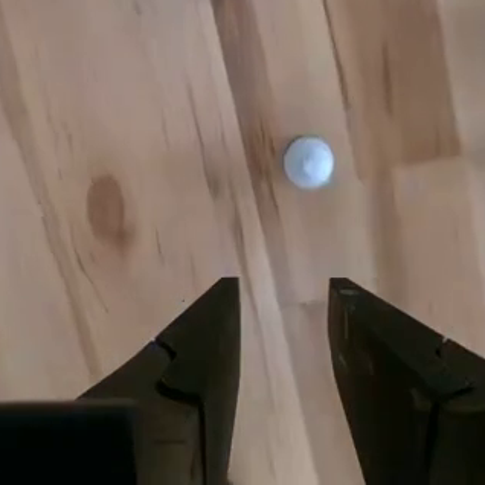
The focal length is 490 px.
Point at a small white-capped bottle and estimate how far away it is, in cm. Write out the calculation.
Location: (310, 162)
Endpoints: (282, 163), (334, 163)
Size in pixels = 334 - 282 = 52 px
True size ≈ 1.8 cm
Depth = focal length · true size / size in pixels = 490 · 1.8 / 52 = 17.0 cm
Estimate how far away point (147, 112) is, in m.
0.209
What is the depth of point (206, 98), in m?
0.206
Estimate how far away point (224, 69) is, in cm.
20.4
